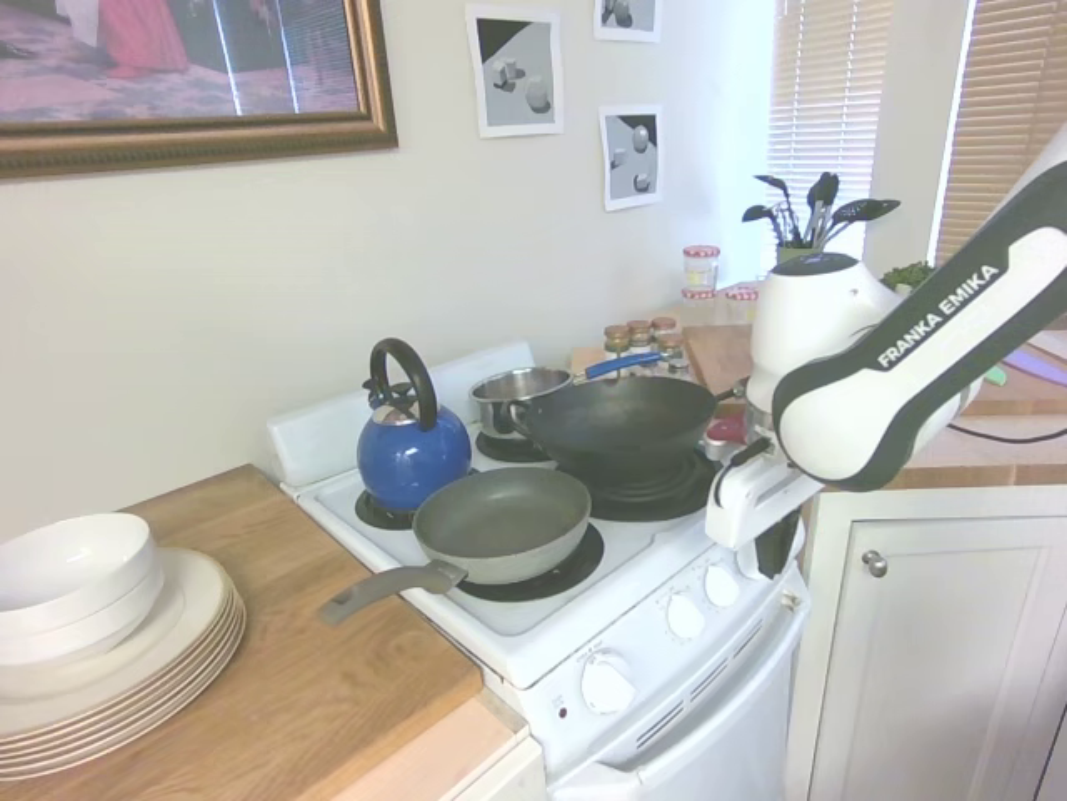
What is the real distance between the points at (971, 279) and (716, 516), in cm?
30.5
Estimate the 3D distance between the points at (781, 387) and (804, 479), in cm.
19.8
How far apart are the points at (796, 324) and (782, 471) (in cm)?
14.8
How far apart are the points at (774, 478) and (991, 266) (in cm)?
28.4
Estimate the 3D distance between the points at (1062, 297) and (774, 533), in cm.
37.2
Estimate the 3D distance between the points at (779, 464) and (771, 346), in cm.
11.6
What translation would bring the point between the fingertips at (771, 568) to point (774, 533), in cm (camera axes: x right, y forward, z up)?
-1.5, -5.2, 4.9
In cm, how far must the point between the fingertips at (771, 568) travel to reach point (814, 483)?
11.7
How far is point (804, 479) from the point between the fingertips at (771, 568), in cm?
12.8
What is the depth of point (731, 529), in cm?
59.4
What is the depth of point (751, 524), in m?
0.61
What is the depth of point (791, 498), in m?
0.64
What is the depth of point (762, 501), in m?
0.61
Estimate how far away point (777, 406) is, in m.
0.48
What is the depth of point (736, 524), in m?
0.59
